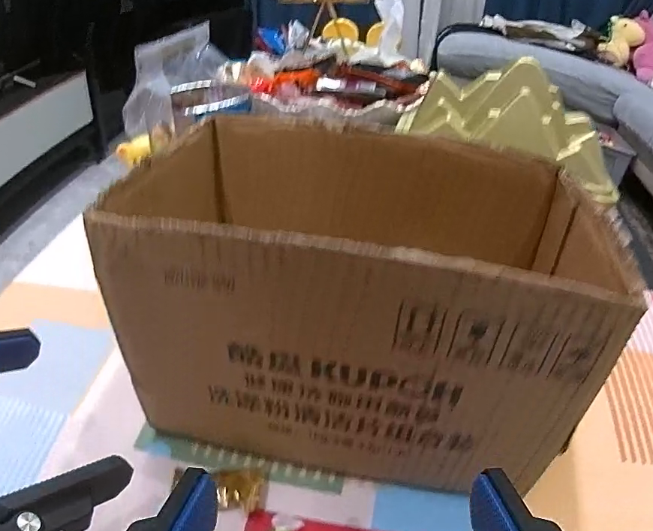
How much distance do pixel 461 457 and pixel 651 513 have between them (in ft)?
0.50

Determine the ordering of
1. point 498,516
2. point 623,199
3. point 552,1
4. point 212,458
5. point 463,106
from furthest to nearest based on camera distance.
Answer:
point 552,1 > point 623,199 > point 463,106 > point 212,458 > point 498,516

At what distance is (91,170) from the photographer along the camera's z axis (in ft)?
5.22

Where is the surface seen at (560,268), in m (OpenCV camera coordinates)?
(0.134, -0.002, 0.244)

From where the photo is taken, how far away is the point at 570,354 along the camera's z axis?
0.15m

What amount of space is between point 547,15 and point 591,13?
26.0 centimetres

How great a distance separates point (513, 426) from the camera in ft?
0.60

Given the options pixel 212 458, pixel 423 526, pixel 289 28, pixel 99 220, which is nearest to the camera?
pixel 99 220

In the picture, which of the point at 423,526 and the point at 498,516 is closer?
the point at 498,516

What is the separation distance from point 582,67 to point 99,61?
187.2cm

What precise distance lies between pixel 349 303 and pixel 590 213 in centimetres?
14.1

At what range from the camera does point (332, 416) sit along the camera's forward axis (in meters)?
0.21

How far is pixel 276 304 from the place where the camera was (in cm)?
17.3

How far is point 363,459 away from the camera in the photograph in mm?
221

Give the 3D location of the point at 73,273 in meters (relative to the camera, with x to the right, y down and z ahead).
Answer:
(-0.241, -0.002, 0.397)

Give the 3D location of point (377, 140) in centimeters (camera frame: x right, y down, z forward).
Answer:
(3.0, -7.7, 27.4)

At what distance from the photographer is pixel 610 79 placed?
1.52m

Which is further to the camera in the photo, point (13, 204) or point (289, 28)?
point (13, 204)

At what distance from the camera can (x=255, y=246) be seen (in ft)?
0.53

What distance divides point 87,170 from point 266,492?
170.8 cm

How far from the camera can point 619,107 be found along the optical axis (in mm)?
1455

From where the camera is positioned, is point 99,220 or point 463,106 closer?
point 99,220

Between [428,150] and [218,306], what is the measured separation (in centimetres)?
16.2
